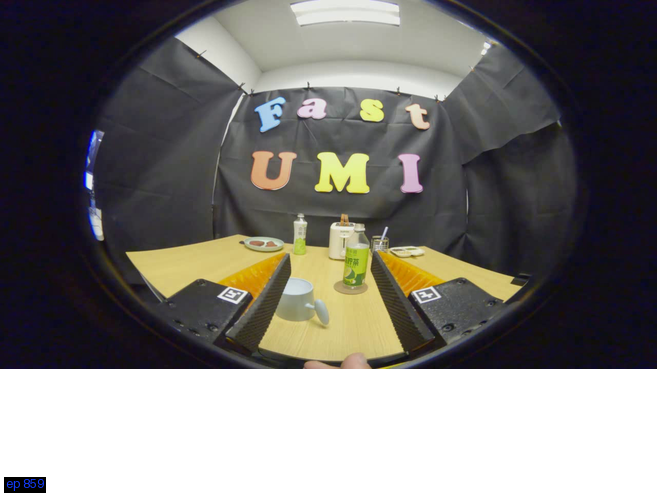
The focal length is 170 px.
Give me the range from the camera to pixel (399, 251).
Estimated at 71.2 cm.

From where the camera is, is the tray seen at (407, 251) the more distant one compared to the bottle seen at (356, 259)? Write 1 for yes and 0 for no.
1

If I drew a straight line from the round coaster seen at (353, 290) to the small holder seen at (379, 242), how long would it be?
38.2 cm

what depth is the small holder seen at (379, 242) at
71.0 cm from the camera.

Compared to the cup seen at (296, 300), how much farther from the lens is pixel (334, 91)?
About 93.5 cm.

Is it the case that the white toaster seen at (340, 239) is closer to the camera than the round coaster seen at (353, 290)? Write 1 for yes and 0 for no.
0

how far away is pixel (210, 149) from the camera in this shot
93.4 cm.

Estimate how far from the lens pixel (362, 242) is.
Pixel (362, 242) sits about 38.9 cm away.

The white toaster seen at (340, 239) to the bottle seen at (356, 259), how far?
Roughly 29.1 cm.

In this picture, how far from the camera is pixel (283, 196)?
Estimated at 100.2 cm.

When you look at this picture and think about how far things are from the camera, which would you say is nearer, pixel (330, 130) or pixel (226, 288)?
Pixel (226, 288) is in front.

